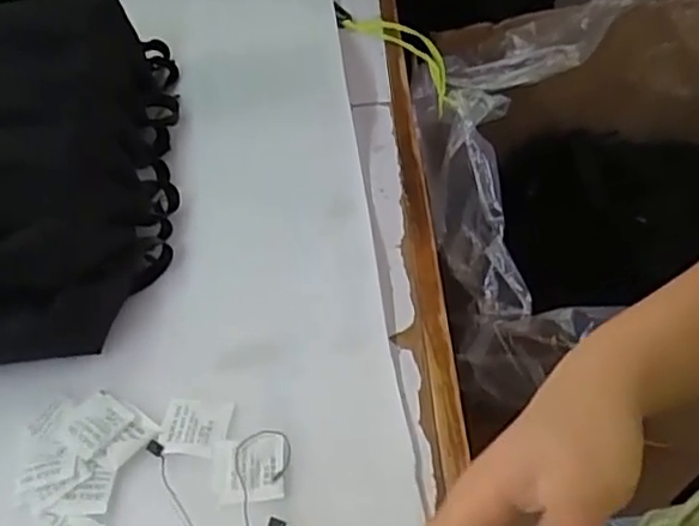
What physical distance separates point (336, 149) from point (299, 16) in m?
0.295

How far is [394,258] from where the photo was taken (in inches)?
21.43

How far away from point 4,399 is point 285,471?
20.3 cm

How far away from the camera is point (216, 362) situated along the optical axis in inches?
19.06

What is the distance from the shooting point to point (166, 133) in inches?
24.89

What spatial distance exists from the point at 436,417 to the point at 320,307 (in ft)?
0.378

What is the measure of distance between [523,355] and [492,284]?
0.077 metres

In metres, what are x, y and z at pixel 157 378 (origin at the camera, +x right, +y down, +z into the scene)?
(-0.128, 0.077, 0.472)

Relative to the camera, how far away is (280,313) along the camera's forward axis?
511 millimetres

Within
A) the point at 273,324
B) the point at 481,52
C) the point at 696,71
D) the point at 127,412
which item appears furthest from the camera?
the point at 696,71

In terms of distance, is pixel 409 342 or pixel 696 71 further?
pixel 696 71

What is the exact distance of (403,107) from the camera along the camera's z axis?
68.2 centimetres

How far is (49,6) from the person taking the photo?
0.623 meters

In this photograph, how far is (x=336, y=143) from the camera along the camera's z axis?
65.5 cm

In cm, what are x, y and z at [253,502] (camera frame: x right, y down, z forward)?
(-5.7, 14.0, 42.1)

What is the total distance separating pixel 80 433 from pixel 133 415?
3.4 cm

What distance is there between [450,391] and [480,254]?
0.961 feet

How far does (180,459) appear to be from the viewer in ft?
1.439

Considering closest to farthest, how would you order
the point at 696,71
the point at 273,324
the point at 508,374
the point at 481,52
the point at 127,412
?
the point at 127,412, the point at 273,324, the point at 508,374, the point at 481,52, the point at 696,71

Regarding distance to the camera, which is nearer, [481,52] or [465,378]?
[465,378]

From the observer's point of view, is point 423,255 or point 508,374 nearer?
point 423,255

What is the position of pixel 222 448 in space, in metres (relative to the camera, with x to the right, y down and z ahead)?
(-0.079, 0.115, 0.443)

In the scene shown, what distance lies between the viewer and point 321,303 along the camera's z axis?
51.8cm
